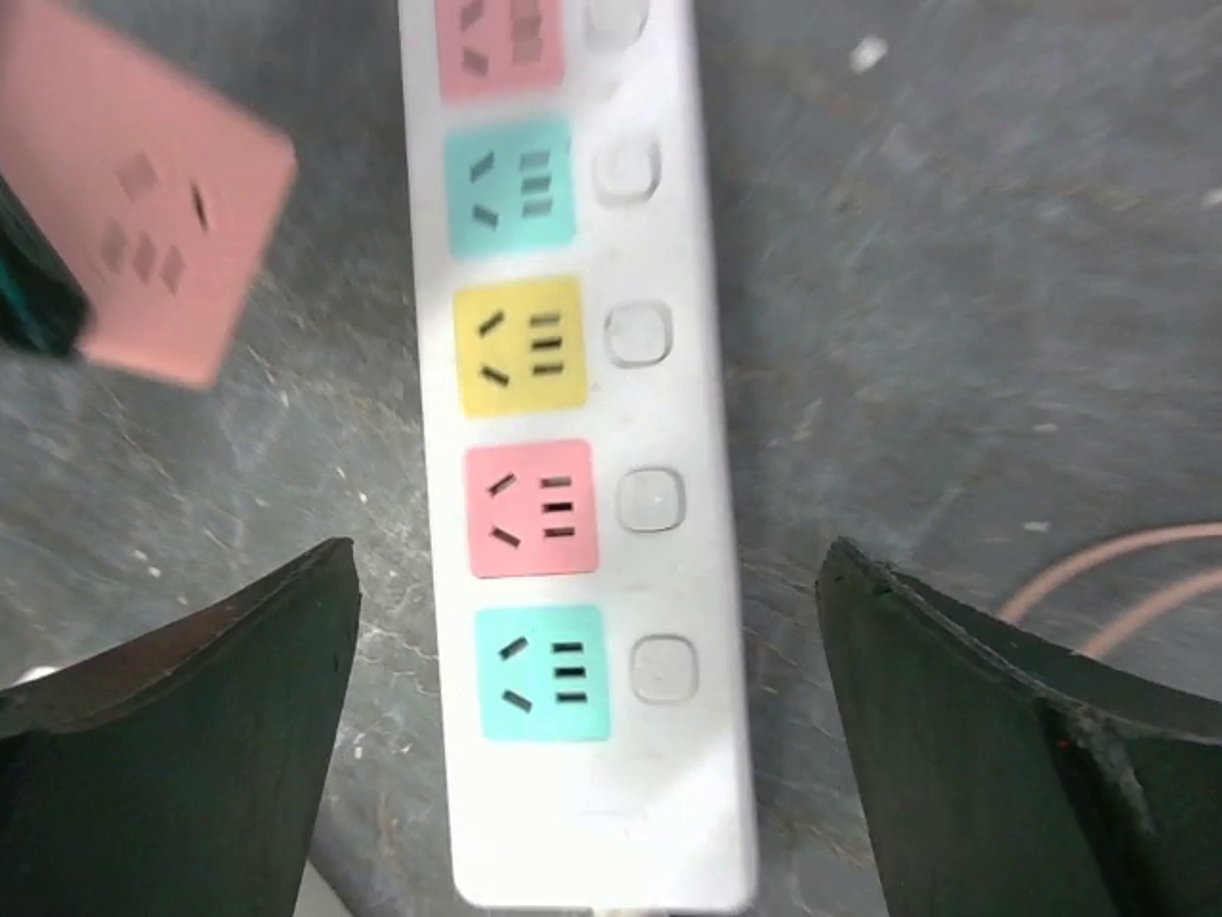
### Could you work out how the yellow outlet at (520, 319) must move to reach the teal outlet at (543, 644), in terms of the camera's left/right, up/down and forward/back?
right by 0.006 m / down by 0.083 m / back by 0.003 m

### Quick one: the yellow outlet at (520, 319) narrower than 0.023 m? (Y/N)
N

### Is the teal outlet at (543, 644) more than 0.06 m in width? (Y/N)
N

